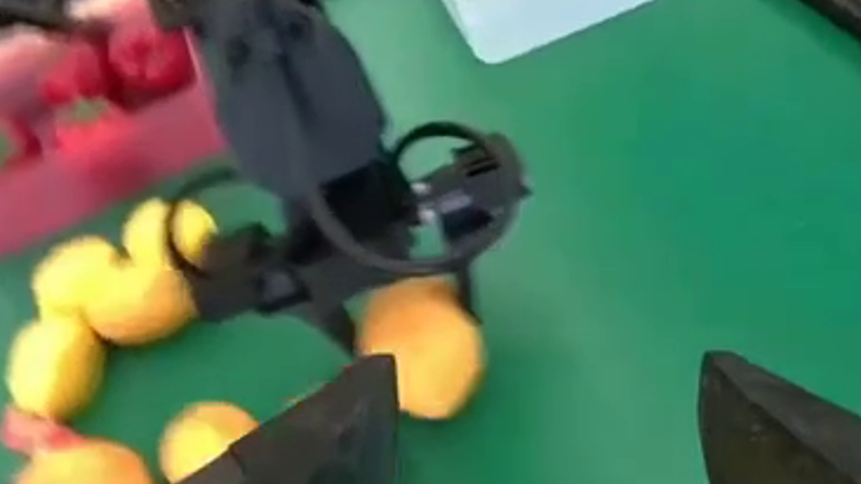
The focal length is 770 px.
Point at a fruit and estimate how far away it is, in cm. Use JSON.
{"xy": [198, 435], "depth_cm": 43.1}
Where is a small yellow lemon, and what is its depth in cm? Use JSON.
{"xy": [137, 311], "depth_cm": 51.8}
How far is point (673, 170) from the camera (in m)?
0.544
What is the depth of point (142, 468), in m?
0.452
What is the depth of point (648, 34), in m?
0.636
